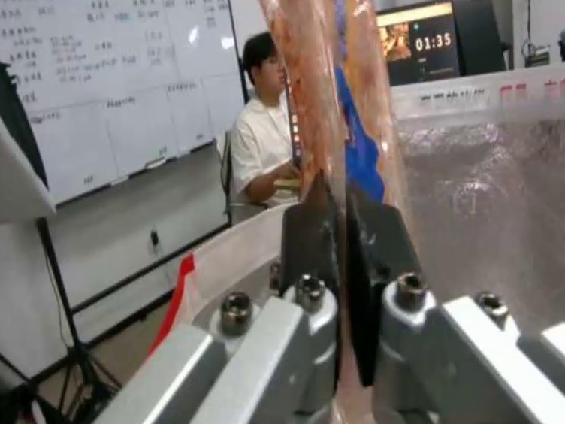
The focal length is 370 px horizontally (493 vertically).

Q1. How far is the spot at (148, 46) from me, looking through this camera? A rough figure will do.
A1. The camera is 2.5 m from the spot at (148, 46).

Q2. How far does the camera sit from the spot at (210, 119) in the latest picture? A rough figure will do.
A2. The spot at (210, 119) in the latest picture sits about 2.9 m away.

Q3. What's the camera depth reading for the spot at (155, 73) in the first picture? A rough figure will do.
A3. 2.5 m, roughly.

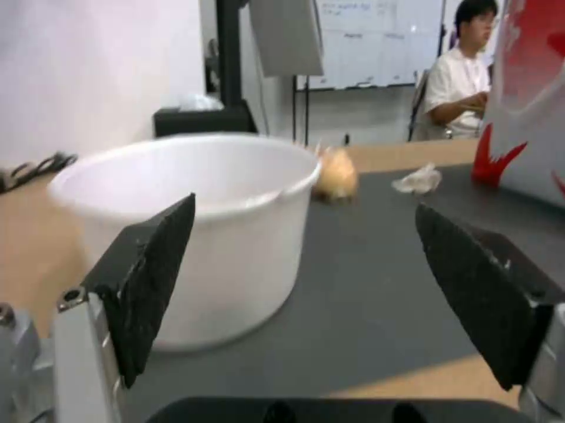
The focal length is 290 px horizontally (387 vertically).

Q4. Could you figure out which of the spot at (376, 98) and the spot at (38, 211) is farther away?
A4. The spot at (376, 98), by depth.

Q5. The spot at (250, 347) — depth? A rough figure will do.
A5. I'd estimate 0.2 m.

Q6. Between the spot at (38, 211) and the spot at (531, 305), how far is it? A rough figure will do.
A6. Somewhere around 0.6 m.

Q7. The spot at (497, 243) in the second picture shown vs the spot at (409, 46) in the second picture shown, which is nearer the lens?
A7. The spot at (497, 243) in the second picture shown, it seems.

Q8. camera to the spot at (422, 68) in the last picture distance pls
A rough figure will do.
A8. 3.0 m or so.

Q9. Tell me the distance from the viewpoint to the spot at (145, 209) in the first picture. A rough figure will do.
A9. 2.7 m, roughly.

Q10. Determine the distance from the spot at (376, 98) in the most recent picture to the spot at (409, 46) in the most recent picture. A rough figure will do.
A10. 0.5 m or so.

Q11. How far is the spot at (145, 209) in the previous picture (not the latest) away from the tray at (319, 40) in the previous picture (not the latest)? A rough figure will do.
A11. About 2.7 m, straight-line.

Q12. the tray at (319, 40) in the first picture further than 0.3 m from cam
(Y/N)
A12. N.

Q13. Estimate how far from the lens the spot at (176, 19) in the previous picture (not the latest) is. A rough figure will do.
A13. Roughly 2.6 m.

